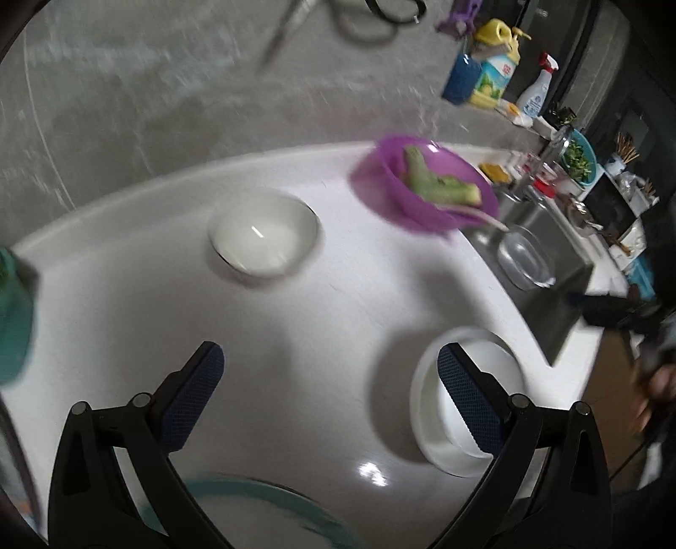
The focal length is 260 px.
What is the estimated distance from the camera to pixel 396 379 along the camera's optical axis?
0.234 metres

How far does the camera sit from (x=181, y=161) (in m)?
0.252

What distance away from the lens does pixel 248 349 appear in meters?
0.223

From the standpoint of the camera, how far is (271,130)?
285mm

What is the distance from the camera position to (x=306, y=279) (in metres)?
0.279

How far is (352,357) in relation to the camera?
240 millimetres

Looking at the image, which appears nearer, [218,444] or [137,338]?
[218,444]

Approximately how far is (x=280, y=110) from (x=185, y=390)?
12.05 inches

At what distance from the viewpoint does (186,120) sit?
21.7 cm

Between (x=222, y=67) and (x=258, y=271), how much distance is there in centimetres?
22.7

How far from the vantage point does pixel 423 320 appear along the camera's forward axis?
11.03 inches

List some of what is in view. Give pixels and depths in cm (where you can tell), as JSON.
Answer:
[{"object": "yellow detergent jug", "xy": [494, 71]}, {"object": "white spray bottle", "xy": [537, 88]}, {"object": "teal-rimmed plate", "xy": [253, 498]}, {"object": "clear glass bowl", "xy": [526, 257]}, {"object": "grey stone-like wall", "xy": [168, 85], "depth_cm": 17.2}, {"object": "purple bowl", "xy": [406, 202], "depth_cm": 34.9}]

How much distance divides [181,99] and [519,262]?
97.2cm

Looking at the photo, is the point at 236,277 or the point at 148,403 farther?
the point at 236,277

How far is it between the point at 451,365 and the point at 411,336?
0.177m

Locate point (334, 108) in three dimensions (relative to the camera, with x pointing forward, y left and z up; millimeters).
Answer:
(299, -5, 218)

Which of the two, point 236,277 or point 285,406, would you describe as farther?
point 236,277

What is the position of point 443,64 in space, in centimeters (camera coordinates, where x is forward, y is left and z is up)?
(28.6, -17.9, 33.0)
